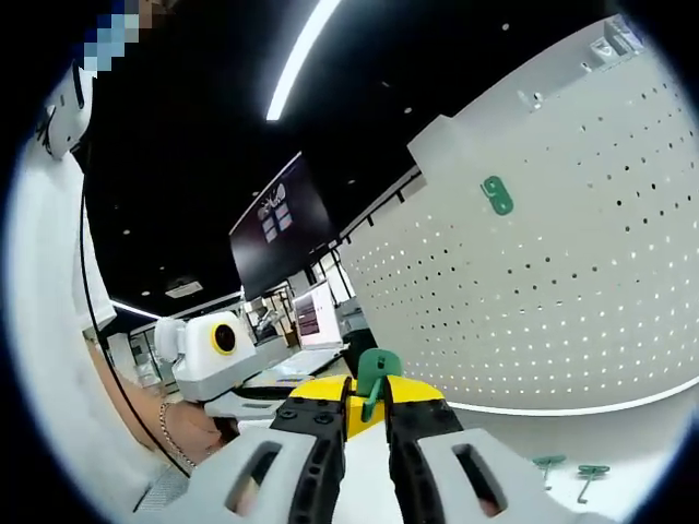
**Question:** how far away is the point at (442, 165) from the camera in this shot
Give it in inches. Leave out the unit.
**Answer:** 102.7

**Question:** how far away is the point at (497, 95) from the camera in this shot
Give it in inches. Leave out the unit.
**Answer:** 68.2

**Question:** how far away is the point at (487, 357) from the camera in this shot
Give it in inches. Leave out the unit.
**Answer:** 11.1

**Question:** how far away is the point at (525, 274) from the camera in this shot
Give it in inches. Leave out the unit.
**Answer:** 8.4

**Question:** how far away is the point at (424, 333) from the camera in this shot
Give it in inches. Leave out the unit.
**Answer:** 14.8

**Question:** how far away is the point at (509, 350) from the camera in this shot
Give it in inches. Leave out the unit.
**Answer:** 9.8

